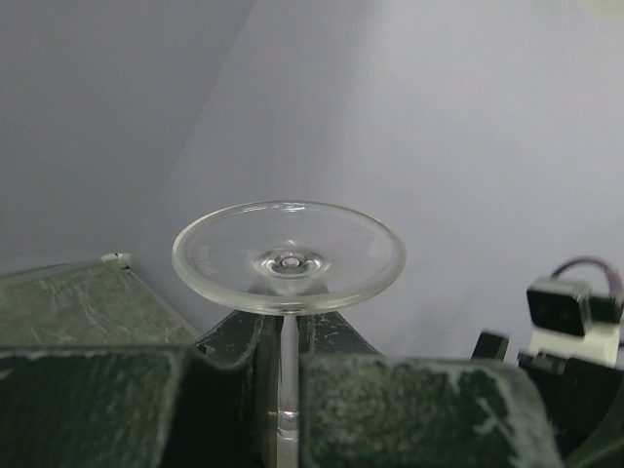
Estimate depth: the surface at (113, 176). The depth is 28.3 inches.
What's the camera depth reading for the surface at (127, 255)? It's about 35.8 inches away.
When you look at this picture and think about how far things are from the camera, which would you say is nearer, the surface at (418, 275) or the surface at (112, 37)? The surface at (112, 37), it seems.
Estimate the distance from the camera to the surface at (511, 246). 25.4 inches from the camera.
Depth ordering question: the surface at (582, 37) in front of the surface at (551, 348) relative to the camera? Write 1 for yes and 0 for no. 0
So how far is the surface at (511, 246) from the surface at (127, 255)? 32.5 inches
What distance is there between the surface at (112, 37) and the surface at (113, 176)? Roughly 10.4 inches in a straight line.
